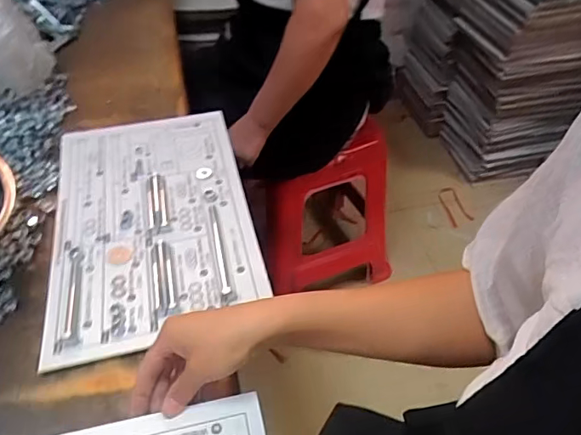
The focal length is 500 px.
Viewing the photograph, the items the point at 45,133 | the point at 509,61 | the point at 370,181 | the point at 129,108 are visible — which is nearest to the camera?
the point at 45,133

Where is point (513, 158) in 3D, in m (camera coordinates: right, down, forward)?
(0.791, -0.210, 1.780)

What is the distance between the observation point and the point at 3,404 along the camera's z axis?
1.556 feet

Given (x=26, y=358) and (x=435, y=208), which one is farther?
(x=435, y=208)

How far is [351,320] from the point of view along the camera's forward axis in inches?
16.85

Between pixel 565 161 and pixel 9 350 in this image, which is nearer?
pixel 565 161

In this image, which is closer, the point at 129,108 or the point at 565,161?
the point at 565,161

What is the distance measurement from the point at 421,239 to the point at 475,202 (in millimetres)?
239

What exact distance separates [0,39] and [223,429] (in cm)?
67.0

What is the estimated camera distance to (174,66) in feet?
3.103

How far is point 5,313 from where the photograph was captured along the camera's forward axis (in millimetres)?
542

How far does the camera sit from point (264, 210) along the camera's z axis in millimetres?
1507

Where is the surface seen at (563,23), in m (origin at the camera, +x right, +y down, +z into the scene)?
(0.795, -0.566, 1.460)

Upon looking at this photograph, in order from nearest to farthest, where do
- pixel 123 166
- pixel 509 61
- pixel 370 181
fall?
pixel 123 166 < pixel 370 181 < pixel 509 61

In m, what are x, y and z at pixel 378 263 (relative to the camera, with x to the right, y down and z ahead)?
(0.259, 0.137, 1.479)

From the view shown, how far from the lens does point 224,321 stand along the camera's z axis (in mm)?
424

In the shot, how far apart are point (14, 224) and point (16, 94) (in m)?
0.298

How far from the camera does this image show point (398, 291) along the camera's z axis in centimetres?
44.4

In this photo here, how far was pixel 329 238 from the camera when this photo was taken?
1.664 meters

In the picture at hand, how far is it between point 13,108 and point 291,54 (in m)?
0.456

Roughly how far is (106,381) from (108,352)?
0.030 meters

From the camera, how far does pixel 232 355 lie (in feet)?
1.322

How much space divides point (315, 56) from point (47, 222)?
18.91 inches
